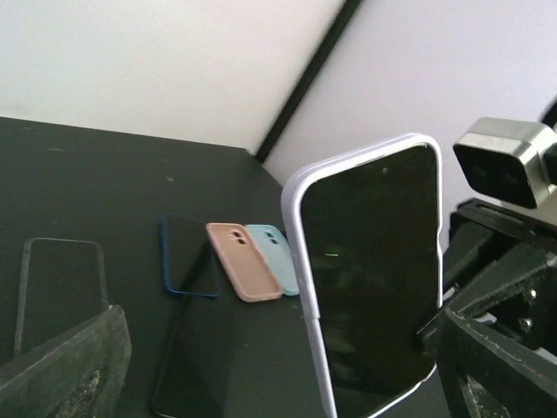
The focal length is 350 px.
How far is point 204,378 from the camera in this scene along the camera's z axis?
1.158 feet

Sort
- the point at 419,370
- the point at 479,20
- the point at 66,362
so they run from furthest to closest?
the point at 479,20
the point at 419,370
the point at 66,362

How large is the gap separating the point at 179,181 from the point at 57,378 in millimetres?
580

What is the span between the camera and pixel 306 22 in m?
0.751

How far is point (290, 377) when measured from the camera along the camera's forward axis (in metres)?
0.414

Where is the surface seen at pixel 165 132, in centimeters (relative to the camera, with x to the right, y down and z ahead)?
(-23.6, -15.9, 72.1)

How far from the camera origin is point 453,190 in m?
0.675

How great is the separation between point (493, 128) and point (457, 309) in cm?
9.9

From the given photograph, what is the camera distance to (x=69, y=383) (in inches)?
2.73

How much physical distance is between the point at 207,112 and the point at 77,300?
1.678 feet

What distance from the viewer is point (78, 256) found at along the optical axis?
38.3 centimetres

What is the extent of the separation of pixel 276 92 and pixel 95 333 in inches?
32.51

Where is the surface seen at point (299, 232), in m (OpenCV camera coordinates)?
(0.008, 0.009, 0.135)

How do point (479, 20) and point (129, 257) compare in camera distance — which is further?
point (479, 20)

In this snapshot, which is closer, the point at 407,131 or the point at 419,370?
the point at 419,370

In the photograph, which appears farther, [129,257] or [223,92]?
[223,92]

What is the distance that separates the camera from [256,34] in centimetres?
69.4

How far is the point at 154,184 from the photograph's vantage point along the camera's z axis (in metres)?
0.578

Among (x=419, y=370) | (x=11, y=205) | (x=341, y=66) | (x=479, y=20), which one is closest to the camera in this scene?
(x=419, y=370)

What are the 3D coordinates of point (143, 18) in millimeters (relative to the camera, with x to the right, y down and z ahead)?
(-212, -299, 541)

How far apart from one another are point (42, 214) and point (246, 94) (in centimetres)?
50.7

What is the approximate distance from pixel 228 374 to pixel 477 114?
618 mm

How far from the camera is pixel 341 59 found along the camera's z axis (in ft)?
2.664
